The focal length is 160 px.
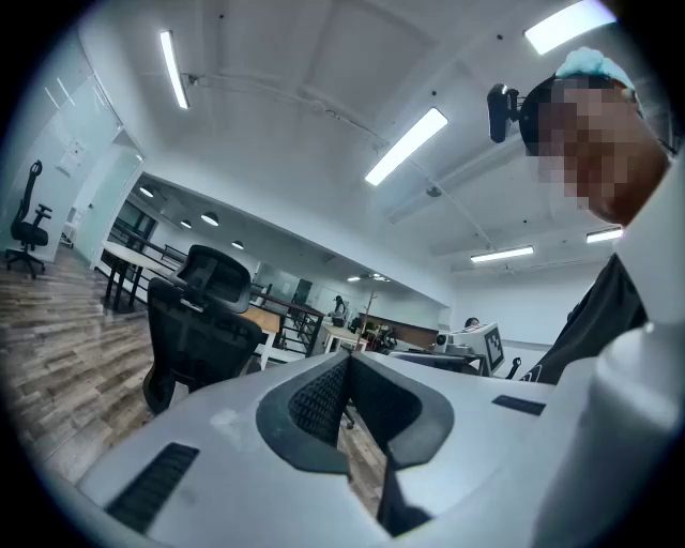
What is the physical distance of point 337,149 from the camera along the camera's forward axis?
2.40 metres

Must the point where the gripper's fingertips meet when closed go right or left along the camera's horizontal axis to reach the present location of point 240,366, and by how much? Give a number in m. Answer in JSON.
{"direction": "left", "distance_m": 0.432}

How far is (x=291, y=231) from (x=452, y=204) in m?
2.95

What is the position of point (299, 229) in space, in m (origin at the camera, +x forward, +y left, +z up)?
(2.775, 0.815, 0.787)

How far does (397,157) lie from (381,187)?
1500 millimetres

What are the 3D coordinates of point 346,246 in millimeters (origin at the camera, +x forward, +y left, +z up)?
(3105, -29, 522)

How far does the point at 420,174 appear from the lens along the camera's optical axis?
231.0cm

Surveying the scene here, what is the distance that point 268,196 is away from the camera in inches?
103.08

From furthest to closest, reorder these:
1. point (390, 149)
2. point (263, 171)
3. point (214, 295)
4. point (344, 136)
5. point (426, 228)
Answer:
point (426, 228) > point (263, 171) > point (344, 136) > point (390, 149) > point (214, 295)

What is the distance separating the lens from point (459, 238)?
3.17 metres

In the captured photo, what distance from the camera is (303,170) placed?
9.474 ft

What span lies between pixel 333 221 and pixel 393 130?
186.4 centimetres

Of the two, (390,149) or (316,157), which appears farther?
(316,157)

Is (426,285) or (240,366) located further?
(426,285)

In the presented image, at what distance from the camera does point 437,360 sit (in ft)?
0.53

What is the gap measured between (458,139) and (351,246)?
2473 millimetres

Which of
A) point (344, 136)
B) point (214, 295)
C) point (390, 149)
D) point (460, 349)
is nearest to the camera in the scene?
point (460, 349)

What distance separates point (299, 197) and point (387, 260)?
7.346 feet

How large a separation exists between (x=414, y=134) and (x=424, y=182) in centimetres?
148.0

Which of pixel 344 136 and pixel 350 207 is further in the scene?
pixel 350 207

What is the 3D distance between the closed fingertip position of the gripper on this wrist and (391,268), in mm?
3495

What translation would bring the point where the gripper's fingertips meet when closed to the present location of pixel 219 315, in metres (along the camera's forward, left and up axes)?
(0.372, 0.452, -0.095)

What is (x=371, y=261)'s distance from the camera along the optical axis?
10.740ft

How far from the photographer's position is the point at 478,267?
347.4 centimetres

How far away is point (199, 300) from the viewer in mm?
429

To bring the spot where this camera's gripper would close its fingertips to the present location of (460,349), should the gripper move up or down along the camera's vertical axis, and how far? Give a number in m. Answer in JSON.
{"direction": "down", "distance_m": 0.053}

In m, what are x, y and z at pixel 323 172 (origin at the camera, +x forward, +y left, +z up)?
(2.958, 0.426, 2.049)
